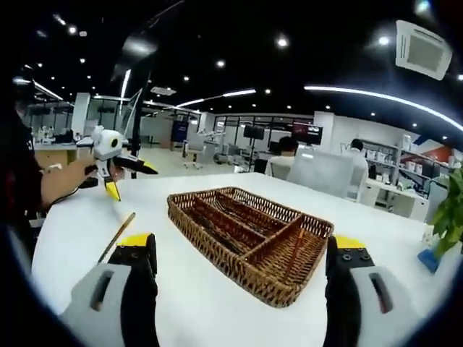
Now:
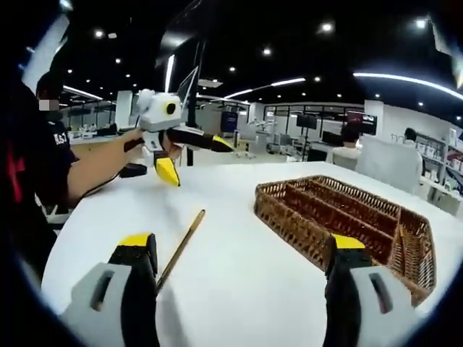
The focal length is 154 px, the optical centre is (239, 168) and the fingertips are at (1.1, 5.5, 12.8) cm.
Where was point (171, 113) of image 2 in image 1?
[115, 146]
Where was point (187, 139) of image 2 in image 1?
[126, 164]
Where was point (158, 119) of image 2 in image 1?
[106, 151]
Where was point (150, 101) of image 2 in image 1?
[100, 136]
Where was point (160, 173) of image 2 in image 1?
[108, 191]
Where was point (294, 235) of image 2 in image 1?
[195, 238]
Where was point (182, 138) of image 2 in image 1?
[123, 163]
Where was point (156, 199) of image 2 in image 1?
[106, 206]
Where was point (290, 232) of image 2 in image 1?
[192, 235]
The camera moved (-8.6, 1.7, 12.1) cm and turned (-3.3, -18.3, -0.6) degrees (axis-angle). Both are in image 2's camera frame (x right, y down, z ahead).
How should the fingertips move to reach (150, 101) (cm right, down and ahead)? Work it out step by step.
In image 1: (100, 136)
Lens distortion: noticeable, but triangulation still works here
Corrected for the turn = (100, 136) rotated by (3.3, 18.3, 0.6) degrees = (170, 133)
Shift in y = 133 - 101 = 32 px
Pixels from centre = 133 - 168 = -35 px
Depth = (focal length × move down - pixels from centre × move ahead) / shift = (154 × 1.7 - (-35) × 12.1) / 32 = (261.8 - (-423.5)) / 32 = 685.3 / 32 = 21.4 cm
Right of the camera ≈ -15.2 cm
Down from the camera ≈ -11.6 cm
From the fingertips = (right, down, depth) - fingertips = (-15.2, -11.6, 21.4) - (1.1, 5.5, 12.8) = (-16.3, -17.1, 8.6) cm
Between the fingers? no
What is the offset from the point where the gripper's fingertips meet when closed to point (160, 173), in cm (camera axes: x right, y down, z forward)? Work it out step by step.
In image 1: (108, 191)
Lens distortion: too large to triangulate
Depth ≈ 20.8 cm
Right of the camera ≈ -11.7 cm
Down from the camera ≈ 0.6 cm
From the fingertips = (right, down, depth) - fingertips = (-11.7, 0.6, 20.8) - (1.1, 5.5, 12.8) = (-12.8, -4.9, 8.0) cm
Between the fingers? no
